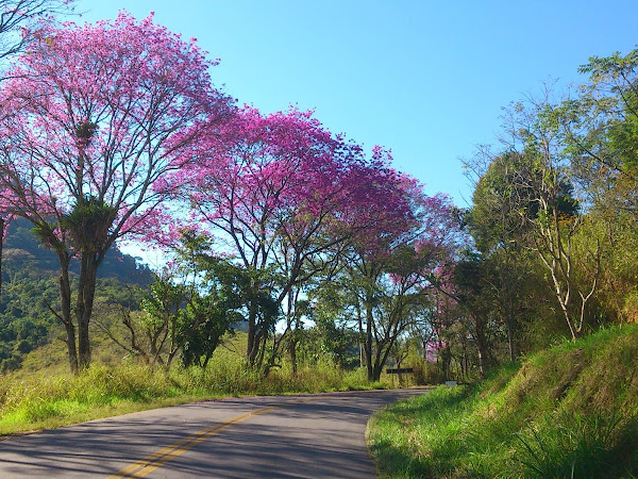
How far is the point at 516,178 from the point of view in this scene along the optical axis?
17.0 meters

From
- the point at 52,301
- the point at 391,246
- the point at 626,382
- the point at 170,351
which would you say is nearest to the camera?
the point at 626,382

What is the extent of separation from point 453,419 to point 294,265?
18.9 m

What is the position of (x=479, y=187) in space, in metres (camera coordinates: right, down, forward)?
(4.59, -1.48, 18.67)

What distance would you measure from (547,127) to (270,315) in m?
17.5

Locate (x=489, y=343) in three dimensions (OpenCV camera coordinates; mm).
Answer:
(7223, 4392, 27565)

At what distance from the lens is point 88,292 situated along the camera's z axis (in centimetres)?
2261

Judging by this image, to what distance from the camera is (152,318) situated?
26.3 metres

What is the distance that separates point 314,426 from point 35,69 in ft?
47.8

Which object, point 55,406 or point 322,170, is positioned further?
point 322,170

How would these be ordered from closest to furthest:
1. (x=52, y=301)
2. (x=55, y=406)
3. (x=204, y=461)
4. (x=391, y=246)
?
(x=204, y=461) < (x=55, y=406) < (x=391, y=246) < (x=52, y=301)

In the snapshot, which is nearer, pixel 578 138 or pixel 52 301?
pixel 578 138

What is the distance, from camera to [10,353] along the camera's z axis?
3799cm

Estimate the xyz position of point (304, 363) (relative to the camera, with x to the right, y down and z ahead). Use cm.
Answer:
(-81, 694, 3621)

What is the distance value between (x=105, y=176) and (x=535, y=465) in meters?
19.3

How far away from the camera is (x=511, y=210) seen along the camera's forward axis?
55.6 feet

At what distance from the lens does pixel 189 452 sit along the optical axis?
9.75 m

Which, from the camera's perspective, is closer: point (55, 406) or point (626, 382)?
point (626, 382)

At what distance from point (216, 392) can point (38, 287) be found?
94.5 ft

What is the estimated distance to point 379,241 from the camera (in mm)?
32140

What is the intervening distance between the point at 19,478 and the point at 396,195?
23.9 metres

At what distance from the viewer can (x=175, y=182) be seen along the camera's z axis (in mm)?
24630

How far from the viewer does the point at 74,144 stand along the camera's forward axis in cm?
2138
